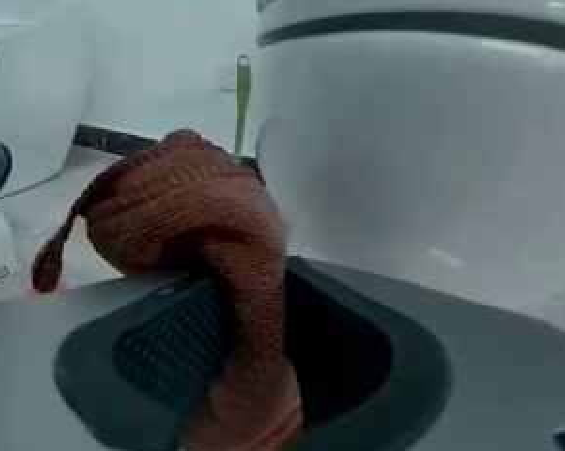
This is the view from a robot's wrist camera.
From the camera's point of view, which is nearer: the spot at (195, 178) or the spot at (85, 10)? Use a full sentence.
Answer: Between the spot at (85, 10) and the spot at (195, 178), the nearer to the camera turns out to be the spot at (195, 178).
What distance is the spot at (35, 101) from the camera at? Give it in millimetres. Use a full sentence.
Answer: From the viewpoint of this photo, the spot at (35, 101) is 540 millimeters away.
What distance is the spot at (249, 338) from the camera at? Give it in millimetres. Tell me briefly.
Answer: The depth of the spot at (249, 338) is 104 millimeters.
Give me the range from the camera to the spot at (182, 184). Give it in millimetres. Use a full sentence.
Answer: The spot at (182, 184) appears at a camera distance of 91 millimeters.
